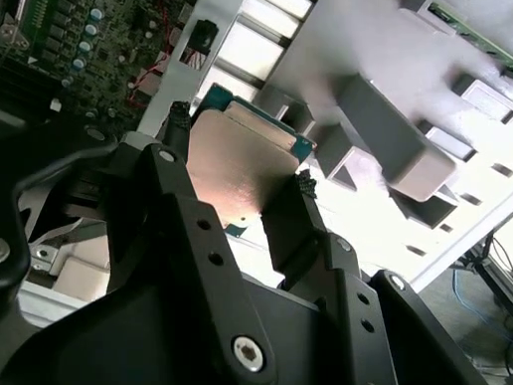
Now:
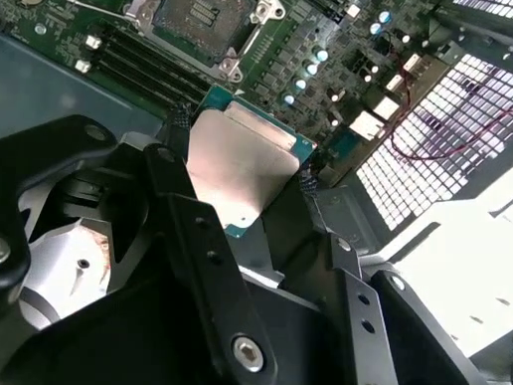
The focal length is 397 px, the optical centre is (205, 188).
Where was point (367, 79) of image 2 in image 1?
[148, 35]
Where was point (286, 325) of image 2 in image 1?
on the gripper
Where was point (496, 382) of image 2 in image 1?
[491, 368]
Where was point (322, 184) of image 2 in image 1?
hidden
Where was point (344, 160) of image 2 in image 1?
hidden
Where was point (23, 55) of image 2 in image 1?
out of view
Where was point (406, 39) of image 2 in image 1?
out of view
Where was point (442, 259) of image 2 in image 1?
hidden
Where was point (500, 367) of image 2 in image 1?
[493, 353]
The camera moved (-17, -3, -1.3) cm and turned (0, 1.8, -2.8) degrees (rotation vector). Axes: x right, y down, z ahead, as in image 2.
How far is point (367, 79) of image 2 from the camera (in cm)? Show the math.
Match in image 1: (148, 35)
Lens distortion: small
With the camera's turn undone = (148, 35) rotated by (0, -1.8, 2.8) degrees = (143, 31)
Disparity in x = 143 − 367 = -224 px
Pixels from centre = 143 − 205 = -62 px
Depth = (focal length × move right − pixels from centre × move ahead) / disparity = (397 × (-17) − (-62) × (-1.3)) / (-224) = (-6749 − 80.6) / (-224) = -6829.6 / (-224) = 30.5 cm
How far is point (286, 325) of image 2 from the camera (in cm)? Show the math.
Match in image 1: it moves with the camera, so can't triangulate
Depth ≈ 8.1 cm
